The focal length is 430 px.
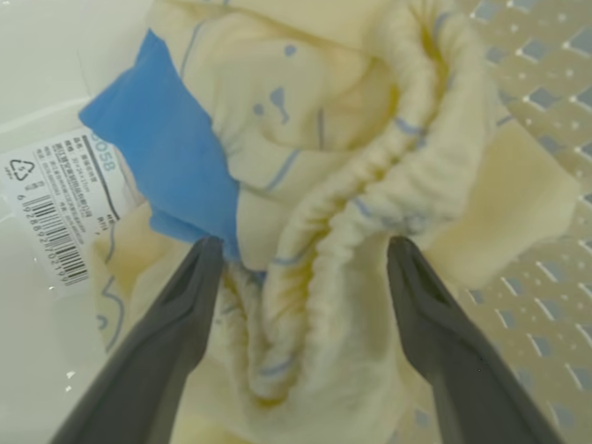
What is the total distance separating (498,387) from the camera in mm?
68

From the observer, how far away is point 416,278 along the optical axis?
9.1 cm

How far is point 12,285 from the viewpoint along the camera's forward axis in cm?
19.6

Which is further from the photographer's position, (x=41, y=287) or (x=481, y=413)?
(x=41, y=287)

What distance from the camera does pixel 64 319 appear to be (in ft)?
0.664

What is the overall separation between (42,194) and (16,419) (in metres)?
0.113

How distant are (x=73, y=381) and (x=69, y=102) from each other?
131 mm

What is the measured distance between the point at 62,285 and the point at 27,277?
0.050ft

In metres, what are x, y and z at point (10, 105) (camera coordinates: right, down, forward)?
(-0.112, -0.046, 0.167)

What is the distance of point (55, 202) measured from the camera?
0.183 metres

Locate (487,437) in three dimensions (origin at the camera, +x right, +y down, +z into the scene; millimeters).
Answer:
(28, 31, 64)

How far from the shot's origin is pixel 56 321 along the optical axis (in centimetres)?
20.3

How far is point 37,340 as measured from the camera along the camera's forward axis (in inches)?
8.10

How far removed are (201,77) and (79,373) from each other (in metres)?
0.164

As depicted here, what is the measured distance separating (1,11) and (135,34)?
47 millimetres

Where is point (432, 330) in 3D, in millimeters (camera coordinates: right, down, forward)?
(25, 20, 80)

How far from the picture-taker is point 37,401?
21.4 centimetres

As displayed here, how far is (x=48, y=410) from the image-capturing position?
0.700ft

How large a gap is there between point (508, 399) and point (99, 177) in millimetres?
167

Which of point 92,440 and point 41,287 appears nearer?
point 92,440
